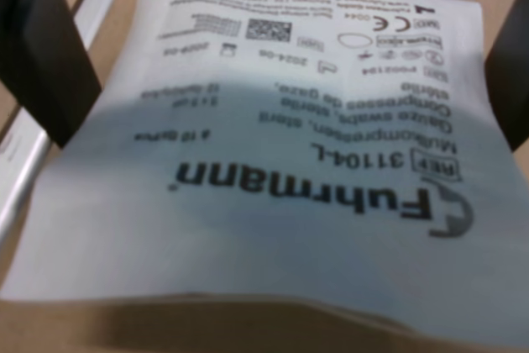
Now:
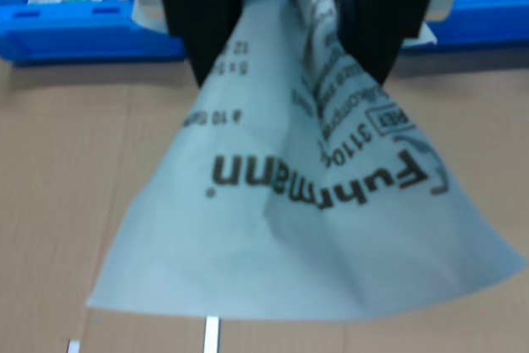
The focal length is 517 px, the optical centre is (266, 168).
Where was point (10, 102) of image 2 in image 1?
out of view
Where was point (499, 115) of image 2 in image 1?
out of view
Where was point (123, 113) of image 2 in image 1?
out of view
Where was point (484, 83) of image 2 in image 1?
out of view
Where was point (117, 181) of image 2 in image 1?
out of view
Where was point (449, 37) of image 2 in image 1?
out of view
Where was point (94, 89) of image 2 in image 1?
out of view
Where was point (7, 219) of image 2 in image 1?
out of view
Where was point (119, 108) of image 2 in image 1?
out of view
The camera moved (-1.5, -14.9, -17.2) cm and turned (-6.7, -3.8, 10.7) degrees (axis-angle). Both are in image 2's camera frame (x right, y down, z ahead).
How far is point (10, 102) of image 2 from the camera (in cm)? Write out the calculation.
Same point in image 1: out of view, so can't triangulate
Depth ≈ 41.7 cm
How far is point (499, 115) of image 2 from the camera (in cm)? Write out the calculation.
Same point in image 1: out of view, so can't triangulate
Depth ≈ 36.7 cm
